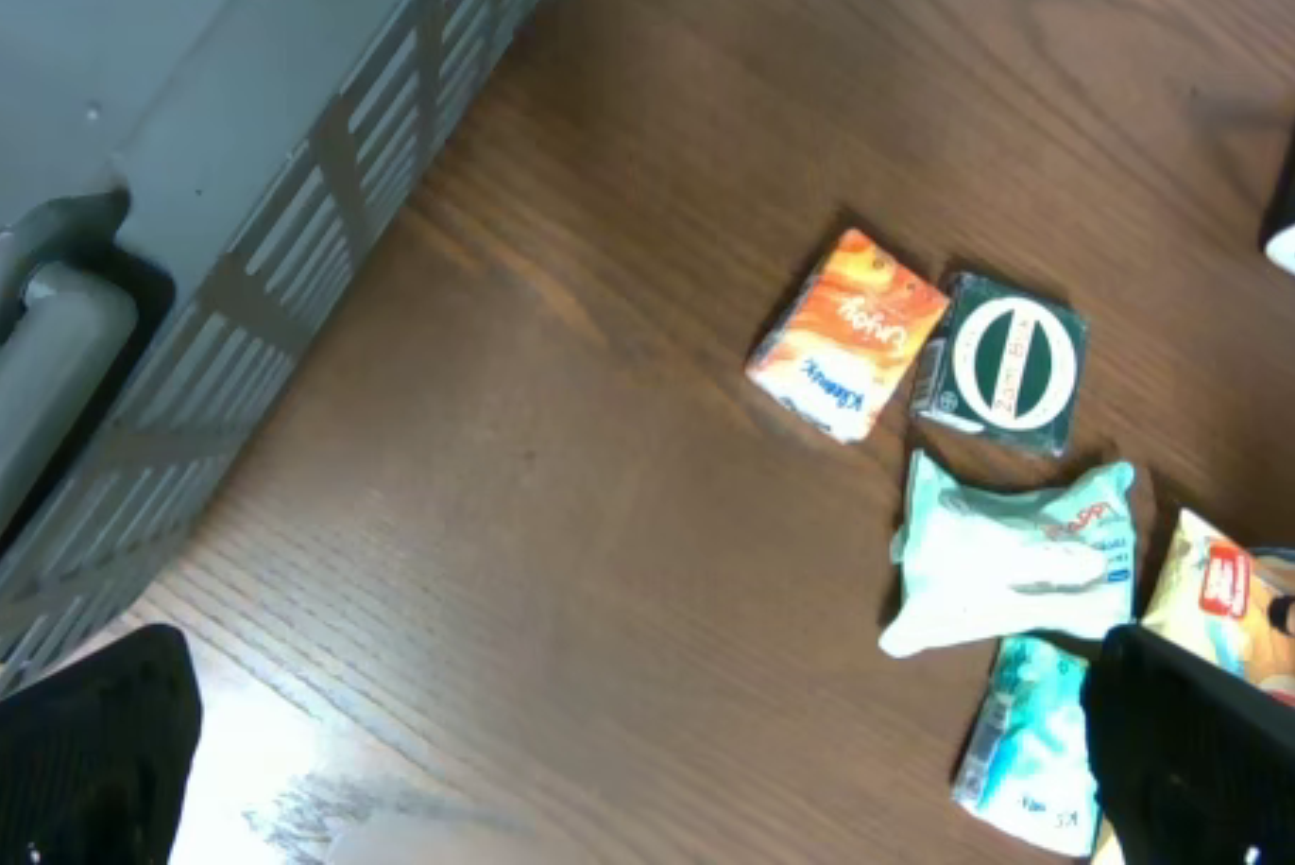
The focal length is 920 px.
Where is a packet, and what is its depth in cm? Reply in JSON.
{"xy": [1018, 557], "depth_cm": 36.6}
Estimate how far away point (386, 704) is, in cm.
35.2
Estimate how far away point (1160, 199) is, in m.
0.438
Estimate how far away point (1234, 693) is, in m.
0.076
